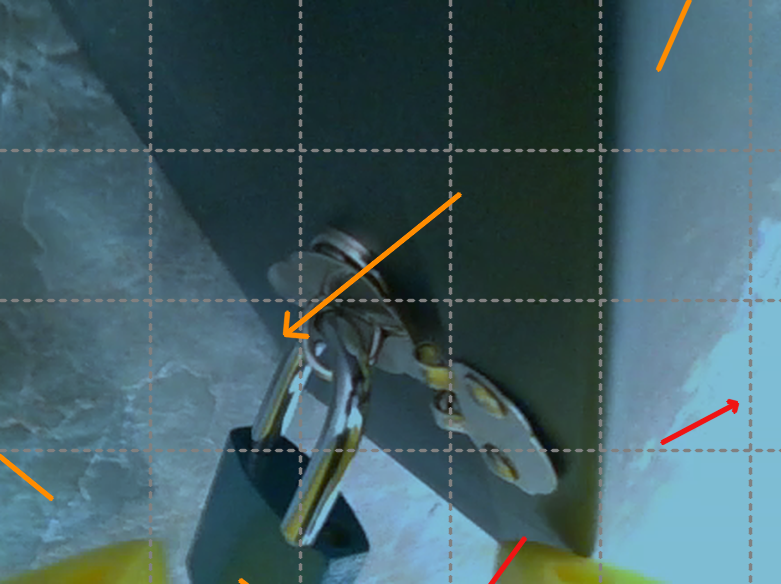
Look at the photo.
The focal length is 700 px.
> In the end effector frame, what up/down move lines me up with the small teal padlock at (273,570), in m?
0.003 metres up
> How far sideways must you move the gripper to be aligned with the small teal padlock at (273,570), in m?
0.007 metres left
